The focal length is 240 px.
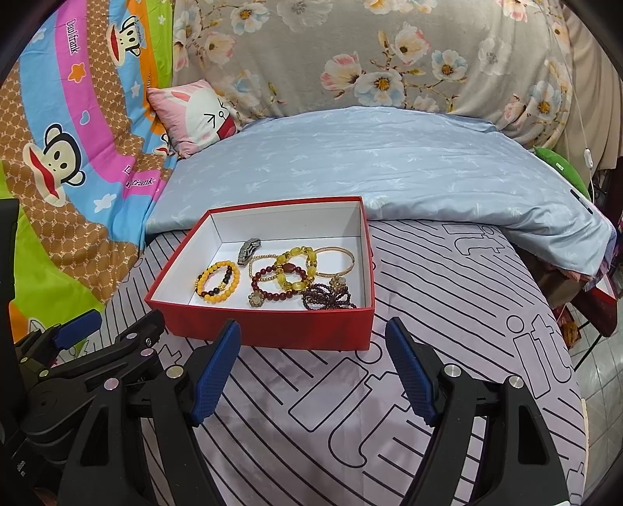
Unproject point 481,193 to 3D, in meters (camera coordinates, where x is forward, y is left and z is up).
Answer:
(0.349, -0.306, 0.125)

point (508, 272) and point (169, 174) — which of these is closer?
point (508, 272)

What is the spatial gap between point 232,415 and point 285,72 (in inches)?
44.33

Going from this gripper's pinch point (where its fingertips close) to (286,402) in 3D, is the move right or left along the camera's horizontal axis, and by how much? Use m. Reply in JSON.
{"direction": "left", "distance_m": 0.024}

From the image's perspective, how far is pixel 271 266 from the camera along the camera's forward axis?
31.7 centimetres

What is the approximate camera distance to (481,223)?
0.342 metres

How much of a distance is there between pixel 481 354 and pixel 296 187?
37.9cm

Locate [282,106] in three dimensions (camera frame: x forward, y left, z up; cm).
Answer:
(92.3, 13.6, 70.5)

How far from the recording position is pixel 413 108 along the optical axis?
2.807 feet

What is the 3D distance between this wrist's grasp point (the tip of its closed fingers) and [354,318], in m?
0.057

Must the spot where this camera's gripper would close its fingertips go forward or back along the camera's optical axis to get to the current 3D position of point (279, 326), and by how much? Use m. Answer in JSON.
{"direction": "forward", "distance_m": 0.066}

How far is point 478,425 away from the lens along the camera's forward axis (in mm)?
133

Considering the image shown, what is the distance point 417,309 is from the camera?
0.237m

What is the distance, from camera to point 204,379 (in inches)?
2.75

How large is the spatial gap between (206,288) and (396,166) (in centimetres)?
42.2

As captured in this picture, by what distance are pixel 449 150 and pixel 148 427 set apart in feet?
2.688

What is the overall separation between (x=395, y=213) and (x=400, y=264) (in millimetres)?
97

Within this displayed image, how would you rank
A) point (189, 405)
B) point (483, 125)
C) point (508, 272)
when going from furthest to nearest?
point (483, 125) > point (508, 272) > point (189, 405)

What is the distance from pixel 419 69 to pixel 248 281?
41.68 inches

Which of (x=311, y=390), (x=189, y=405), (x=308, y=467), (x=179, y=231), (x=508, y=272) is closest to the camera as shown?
(x=189, y=405)

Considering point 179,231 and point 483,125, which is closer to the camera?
point 179,231

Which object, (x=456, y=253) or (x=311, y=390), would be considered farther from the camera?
(x=456, y=253)

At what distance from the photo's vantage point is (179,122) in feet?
2.251

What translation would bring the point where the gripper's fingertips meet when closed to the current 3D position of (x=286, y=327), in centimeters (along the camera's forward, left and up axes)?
(6.5, 2.3, -1.8)

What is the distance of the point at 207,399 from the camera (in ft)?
0.222

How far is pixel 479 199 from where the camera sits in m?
0.336

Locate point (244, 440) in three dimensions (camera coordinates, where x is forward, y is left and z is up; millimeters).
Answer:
(159, 59, -153)
